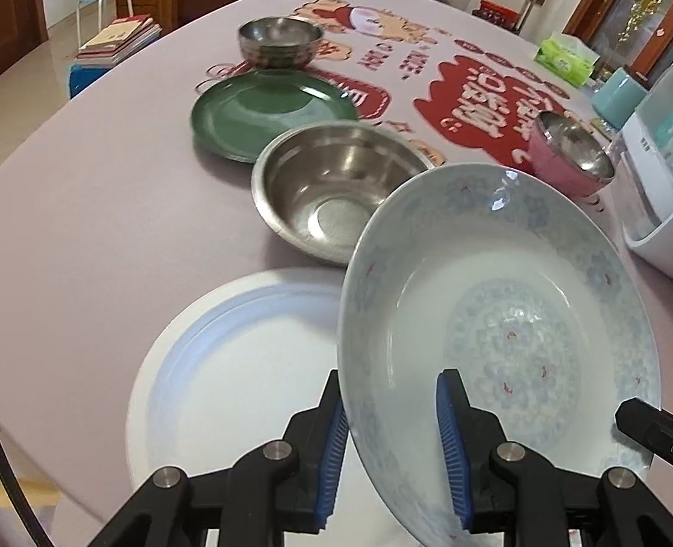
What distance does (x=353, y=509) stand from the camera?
19.3cm

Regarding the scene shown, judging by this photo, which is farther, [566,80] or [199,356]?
[566,80]

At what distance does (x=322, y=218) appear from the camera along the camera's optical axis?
31.0 cm

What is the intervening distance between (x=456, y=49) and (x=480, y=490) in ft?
2.403

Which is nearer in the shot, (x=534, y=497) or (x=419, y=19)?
(x=534, y=497)

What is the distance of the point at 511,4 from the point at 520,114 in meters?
1.652

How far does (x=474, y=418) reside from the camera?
0.088 metres

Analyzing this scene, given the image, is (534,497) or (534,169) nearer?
(534,497)

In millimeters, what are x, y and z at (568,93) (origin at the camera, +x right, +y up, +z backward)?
(475, 394, -607)

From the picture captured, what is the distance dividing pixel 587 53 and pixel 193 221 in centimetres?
88.1

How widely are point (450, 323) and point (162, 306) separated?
0.203 m

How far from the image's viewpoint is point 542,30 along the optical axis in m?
1.466

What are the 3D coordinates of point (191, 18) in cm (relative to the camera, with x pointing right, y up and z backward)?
(-101.0, 163.6, -186.4)

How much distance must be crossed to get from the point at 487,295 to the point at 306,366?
0.445 feet

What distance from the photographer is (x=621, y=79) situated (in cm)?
51.3

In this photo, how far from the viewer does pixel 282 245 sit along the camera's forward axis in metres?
0.290

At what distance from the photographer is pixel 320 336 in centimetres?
25.1

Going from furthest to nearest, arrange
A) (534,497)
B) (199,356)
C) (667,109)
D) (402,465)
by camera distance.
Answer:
(667,109)
(199,356)
(402,465)
(534,497)

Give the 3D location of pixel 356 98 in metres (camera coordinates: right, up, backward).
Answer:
(0.019, 0.215, -0.421)

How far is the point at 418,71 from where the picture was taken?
49.5cm

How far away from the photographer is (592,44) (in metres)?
1.037

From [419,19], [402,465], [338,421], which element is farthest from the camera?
[419,19]

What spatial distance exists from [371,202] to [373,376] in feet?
0.718
